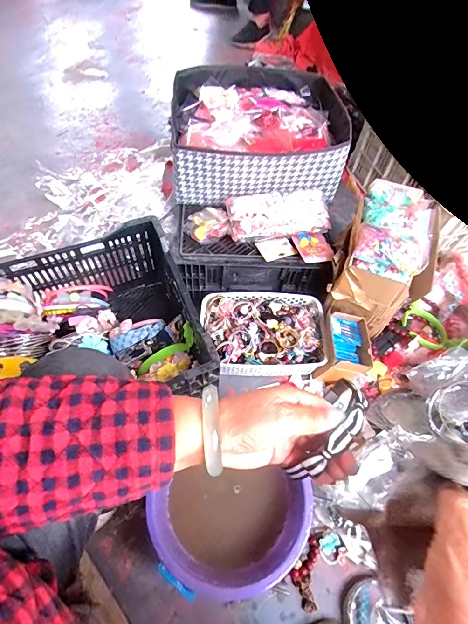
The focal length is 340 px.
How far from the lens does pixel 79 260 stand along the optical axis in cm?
79.2

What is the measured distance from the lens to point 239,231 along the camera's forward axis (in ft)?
2.66

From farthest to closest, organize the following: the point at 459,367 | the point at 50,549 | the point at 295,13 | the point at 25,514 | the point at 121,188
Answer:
1. the point at 295,13
2. the point at 121,188
3. the point at 459,367
4. the point at 50,549
5. the point at 25,514

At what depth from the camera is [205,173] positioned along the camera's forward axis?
30.38 inches

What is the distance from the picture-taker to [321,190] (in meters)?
0.85

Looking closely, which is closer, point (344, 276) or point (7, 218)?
point (344, 276)

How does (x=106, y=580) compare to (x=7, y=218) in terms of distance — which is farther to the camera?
(x=7, y=218)

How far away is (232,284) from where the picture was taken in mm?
892

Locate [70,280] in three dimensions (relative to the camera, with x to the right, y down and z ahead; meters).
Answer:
(-0.396, -0.077, 0.834)

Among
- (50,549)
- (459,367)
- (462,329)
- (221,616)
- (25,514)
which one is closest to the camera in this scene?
(25,514)

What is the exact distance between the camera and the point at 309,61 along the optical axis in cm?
172.2

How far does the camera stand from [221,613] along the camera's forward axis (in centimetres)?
61.8

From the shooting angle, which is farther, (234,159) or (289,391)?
(234,159)

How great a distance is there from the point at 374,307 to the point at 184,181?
1.716 ft

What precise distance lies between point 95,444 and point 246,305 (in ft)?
1.98

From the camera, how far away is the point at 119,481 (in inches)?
10.43

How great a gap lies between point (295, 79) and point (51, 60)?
1483mm

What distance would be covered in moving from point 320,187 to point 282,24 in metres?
1.47

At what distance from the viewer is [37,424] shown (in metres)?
0.25

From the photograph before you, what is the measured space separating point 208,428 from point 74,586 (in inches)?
9.55

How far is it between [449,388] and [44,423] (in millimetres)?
777

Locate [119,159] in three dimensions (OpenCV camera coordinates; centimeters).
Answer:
(-38.3, -50.7, 114.6)

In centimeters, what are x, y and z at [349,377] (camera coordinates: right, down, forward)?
(27.7, 15.7, 82.3)
